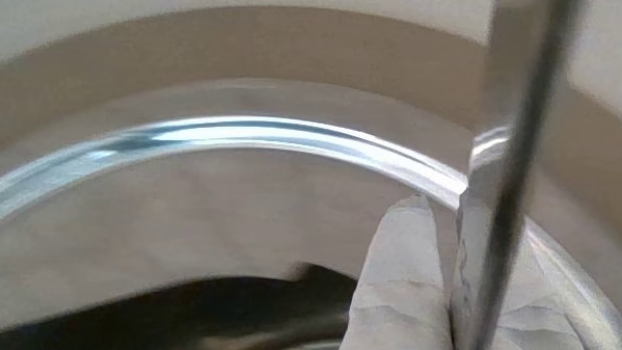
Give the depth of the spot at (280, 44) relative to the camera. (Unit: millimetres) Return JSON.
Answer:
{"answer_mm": 195}
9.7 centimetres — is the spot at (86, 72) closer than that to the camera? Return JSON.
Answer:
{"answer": false}
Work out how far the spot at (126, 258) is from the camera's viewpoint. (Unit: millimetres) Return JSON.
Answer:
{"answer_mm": 179}
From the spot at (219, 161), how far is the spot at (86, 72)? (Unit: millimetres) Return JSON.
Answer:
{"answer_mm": 54}
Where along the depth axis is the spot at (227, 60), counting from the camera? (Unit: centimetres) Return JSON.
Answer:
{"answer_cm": 19.7}
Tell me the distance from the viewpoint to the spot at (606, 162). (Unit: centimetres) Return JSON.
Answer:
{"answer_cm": 15.8}
